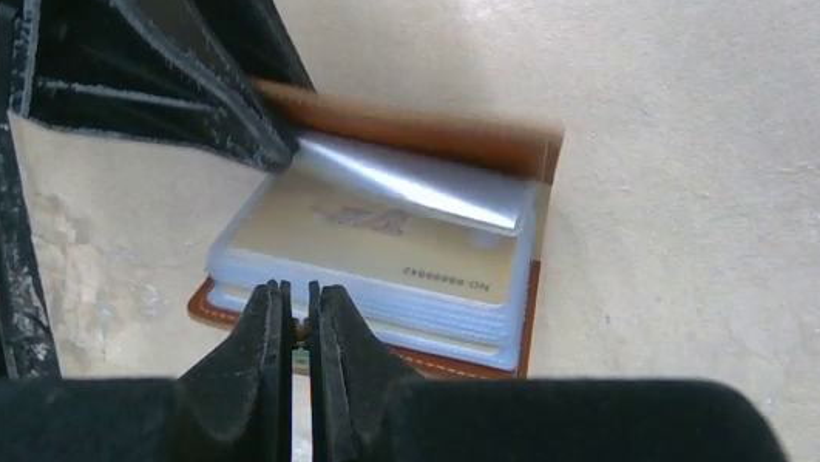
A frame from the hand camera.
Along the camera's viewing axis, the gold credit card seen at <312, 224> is 21 centimeters out.
